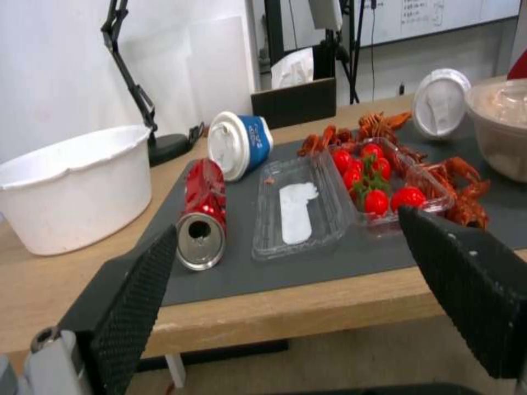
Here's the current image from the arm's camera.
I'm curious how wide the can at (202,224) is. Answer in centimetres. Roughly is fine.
5 cm

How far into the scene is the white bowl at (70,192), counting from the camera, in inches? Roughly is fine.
14 in

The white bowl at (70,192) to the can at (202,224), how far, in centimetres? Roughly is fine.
20 cm

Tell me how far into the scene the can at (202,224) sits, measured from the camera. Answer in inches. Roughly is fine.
11 in

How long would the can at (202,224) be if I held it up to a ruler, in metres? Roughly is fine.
0.13 m

